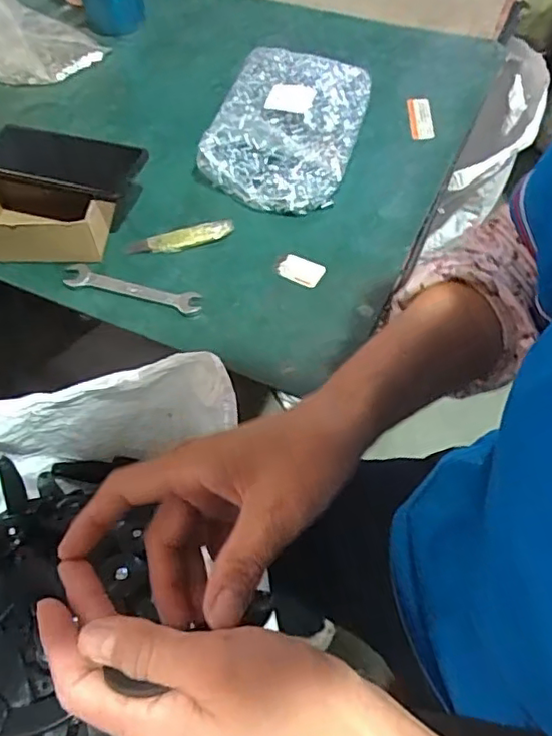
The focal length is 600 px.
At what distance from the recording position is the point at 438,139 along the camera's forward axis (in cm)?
69.9

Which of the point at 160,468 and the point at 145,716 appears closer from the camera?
the point at 145,716

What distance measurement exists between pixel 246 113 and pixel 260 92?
0.032 m

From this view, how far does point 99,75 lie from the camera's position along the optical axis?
2.571ft

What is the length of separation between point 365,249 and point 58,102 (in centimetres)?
42.1

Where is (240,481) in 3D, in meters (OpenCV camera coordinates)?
(-0.016, 0.051, 0.272)

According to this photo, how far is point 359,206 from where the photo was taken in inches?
25.24

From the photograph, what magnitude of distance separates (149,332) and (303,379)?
0.143 m

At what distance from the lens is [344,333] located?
21.90 inches

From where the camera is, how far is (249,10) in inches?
34.89

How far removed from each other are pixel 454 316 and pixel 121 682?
252 millimetres

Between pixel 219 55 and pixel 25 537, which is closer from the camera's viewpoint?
pixel 25 537

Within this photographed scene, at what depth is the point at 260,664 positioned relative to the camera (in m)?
0.236

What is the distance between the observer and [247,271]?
23.20 inches

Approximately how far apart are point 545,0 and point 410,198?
3.366 feet

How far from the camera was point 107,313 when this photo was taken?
549 millimetres

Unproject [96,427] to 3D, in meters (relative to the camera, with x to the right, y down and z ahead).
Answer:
(-0.166, 0.055, 0.555)

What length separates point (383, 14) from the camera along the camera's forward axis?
0.926 meters

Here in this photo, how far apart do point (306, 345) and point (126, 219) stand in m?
0.247

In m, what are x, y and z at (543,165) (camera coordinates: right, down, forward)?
(0.155, -0.117, 0.352)

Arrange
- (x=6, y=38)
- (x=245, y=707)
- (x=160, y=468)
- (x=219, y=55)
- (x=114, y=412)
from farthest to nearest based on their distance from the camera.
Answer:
(x=219, y=55) → (x=6, y=38) → (x=114, y=412) → (x=160, y=468) → (x=245, y=707)

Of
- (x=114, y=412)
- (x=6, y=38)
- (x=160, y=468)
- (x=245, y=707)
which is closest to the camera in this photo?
(x=245, y=707)

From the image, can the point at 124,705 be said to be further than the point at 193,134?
No
